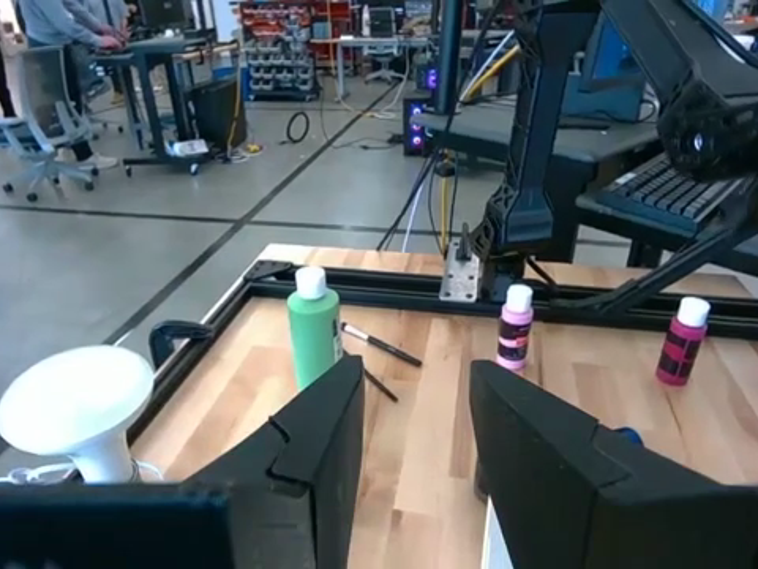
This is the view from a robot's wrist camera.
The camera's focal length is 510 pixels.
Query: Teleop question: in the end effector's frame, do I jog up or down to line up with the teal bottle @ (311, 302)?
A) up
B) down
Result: B)
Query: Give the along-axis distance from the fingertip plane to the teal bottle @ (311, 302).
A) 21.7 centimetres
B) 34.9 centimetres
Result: B)
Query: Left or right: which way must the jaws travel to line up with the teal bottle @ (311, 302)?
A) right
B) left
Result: B)
